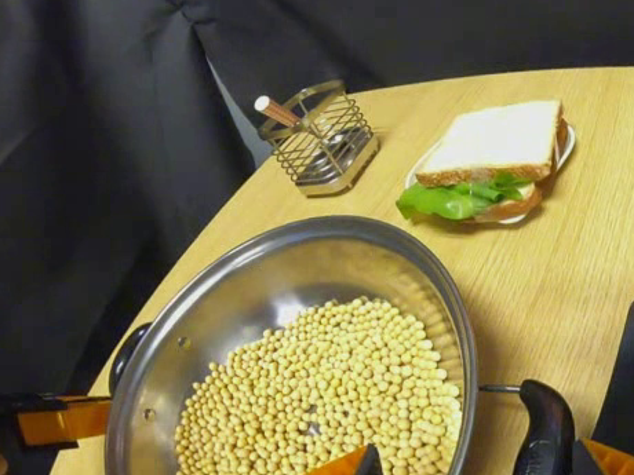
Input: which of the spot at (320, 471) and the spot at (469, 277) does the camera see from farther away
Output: The spot at (469, 277) is the more distant one.
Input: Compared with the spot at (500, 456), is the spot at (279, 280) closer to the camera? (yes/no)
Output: no
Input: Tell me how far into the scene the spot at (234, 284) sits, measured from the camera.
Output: 13.3 in or so.
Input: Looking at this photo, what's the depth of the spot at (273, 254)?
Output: Approximately 12.6 in.
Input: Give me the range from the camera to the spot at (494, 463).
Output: 7.2 in, roughly.
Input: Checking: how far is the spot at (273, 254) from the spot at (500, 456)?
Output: Approximately 8.2 in.
